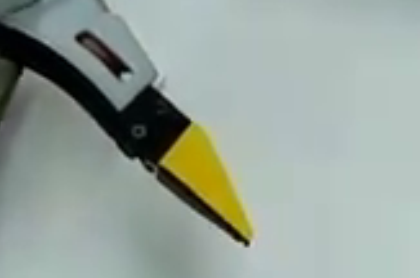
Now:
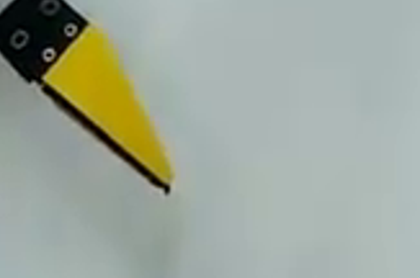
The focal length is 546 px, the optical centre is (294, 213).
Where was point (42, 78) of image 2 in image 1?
[158, 162]
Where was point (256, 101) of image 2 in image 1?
[281, 175]
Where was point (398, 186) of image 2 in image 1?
[390, 249]
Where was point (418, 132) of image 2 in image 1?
[408, 207]
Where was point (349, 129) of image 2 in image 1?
[354, 202]
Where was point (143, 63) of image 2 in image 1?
hidden
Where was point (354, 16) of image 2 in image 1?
[361, 107]
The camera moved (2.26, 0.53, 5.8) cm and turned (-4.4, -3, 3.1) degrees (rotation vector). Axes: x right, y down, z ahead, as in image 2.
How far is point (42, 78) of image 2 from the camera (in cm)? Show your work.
Same point in image 1: (158, 162)
Lens distortion: too large to triangulate
Depth: about 13.0 cm
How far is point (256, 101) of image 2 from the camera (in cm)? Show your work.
Same point in image 1: (281, 175)
Lens distortion: small
Corrected for the turn = (281, 175) rotated by (4.4, 3, -3.1) degrees = (306, 133)
Shift in x = 306 - 256 = 50 px
Pixels from centre = 306 - 294 = 12 px
Depth = (focal length * move right - pixels from centre * move ahead) / shift = (546 * 2.26 - 12 * 5.8) / 50 = (1233.96 - 69.6) / 50 = 1164.36 / 50 = 23.3 cm
